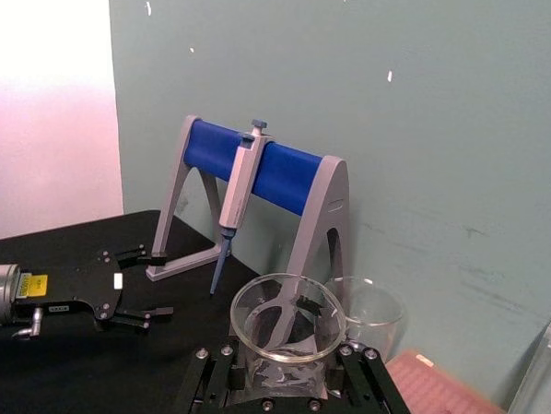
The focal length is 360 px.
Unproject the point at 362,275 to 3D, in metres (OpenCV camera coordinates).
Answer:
(0.119, 0.093, 0.499)

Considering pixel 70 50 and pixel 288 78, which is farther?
pixel 70 50

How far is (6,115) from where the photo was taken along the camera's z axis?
2.795 feet

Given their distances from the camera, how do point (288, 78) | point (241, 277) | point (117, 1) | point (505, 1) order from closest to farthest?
point (505, 1) → point (288, 78) → point (241, 277) → point (117, 1)

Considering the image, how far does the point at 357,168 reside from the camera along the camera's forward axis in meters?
0.473

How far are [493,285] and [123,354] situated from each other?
0.438 meters

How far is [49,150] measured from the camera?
0.937m

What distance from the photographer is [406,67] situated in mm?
400

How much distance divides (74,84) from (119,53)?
5.60 inches

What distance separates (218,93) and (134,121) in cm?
39.6

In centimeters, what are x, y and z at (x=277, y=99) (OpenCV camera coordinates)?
(0.3, -16.4, 55.2)

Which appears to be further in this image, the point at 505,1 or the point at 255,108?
the point at 255,108

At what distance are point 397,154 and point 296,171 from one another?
0.399ft

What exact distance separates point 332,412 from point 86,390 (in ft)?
1.330

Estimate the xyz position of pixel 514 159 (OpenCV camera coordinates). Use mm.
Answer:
(224, -45, 343)

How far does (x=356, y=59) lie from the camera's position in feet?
1.456

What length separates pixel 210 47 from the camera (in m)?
0.648

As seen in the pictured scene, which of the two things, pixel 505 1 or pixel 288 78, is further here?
pixel 288 78

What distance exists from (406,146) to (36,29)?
894mm

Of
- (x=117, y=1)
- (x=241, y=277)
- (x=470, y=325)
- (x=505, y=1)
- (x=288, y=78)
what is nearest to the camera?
(x=505, y=1)

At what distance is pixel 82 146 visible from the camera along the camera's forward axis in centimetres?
98.9

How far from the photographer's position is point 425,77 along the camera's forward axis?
0.388m

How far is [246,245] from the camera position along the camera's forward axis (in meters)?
0.686
